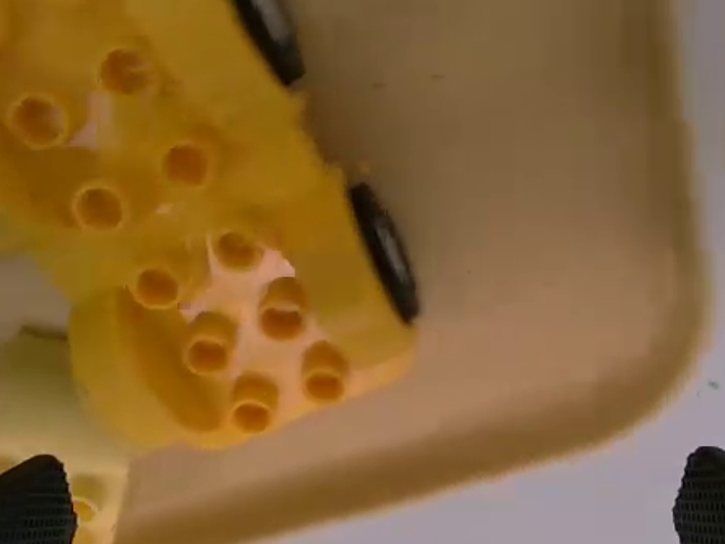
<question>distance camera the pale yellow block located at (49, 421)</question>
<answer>~136mm</answer>
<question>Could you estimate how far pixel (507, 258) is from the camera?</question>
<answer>~136mm</answer>
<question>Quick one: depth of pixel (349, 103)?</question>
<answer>~121mm</answer>
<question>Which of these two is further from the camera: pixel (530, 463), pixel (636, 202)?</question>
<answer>pixel (530, 463)</answer>
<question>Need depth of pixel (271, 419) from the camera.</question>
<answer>~129mm</answer>
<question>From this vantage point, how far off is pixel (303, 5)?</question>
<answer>~113mm</answer>
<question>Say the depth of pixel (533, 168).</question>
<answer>~127mm</answer>
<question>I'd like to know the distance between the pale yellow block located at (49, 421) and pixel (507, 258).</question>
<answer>~103mm</answer>
